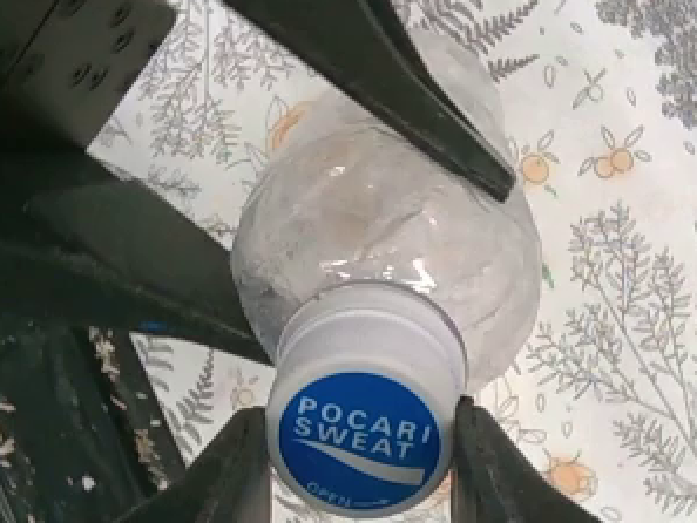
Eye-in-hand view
Give your best guess for how wide the cap is. A rough figure will do. Reply in plain English.
Answer:
About 3 centimetres across.
Please, the length of the cap? A rough figure will do. Reply in plain English.
Answer:
4 centimetres.
Tell me: the cap or the bottle located at (386,280), which is nearer the camera? Reply in plain English.
Answer:
The cap is the nearer one.
